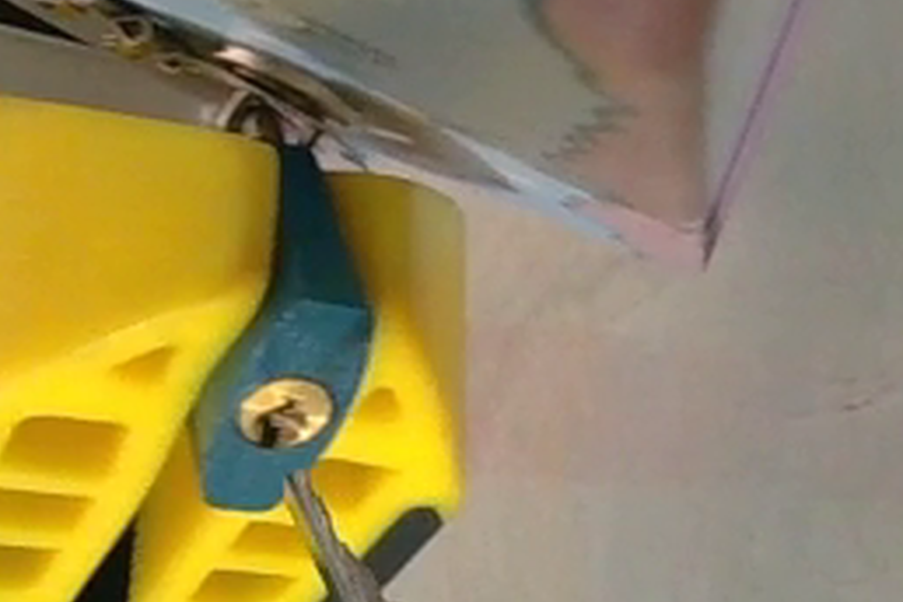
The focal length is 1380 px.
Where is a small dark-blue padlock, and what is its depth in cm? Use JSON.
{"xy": [299, 334], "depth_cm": 11.5}
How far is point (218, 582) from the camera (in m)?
0.152
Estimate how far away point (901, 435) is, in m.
0.204
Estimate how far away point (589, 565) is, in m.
0.328
